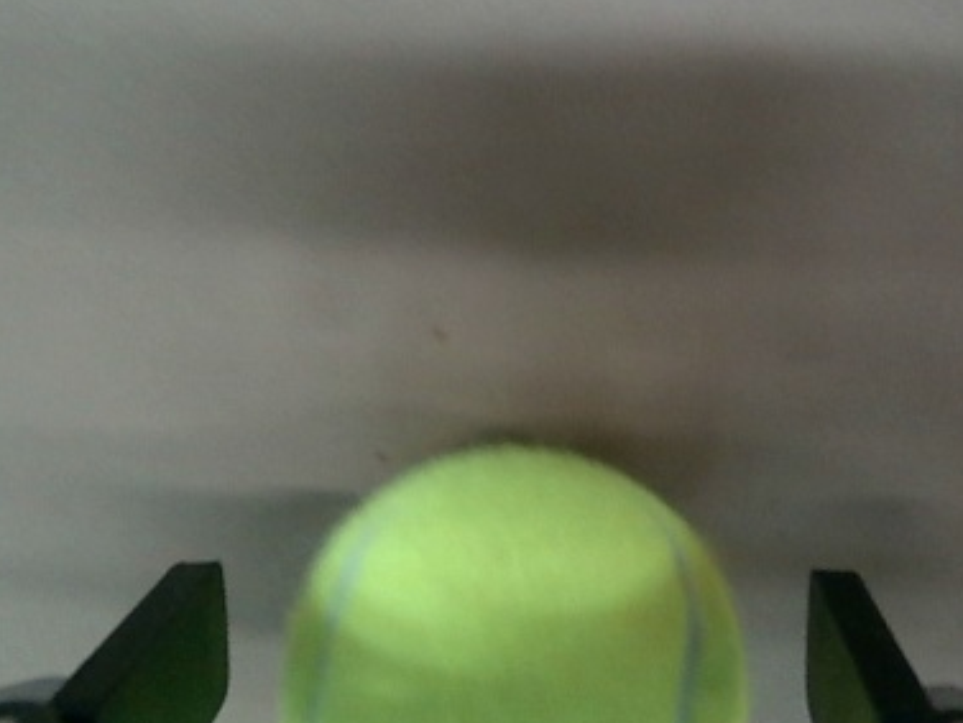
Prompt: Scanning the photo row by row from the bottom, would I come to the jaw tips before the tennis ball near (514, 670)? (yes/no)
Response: no

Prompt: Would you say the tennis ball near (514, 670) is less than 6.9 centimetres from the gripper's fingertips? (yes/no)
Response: yes

